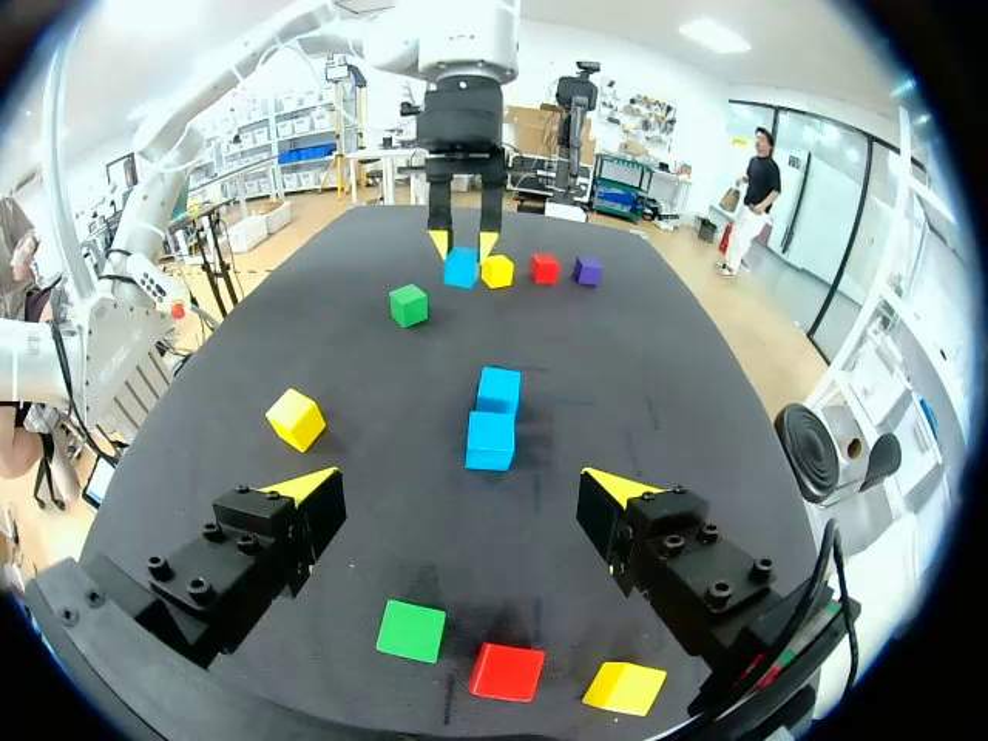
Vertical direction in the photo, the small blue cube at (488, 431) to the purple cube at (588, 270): up.
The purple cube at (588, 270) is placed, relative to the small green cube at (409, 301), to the right in this shot.
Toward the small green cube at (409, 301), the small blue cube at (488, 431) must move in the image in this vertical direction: up.
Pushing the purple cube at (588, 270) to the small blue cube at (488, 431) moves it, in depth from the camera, closer
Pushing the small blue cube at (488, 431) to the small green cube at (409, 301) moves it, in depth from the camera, farther
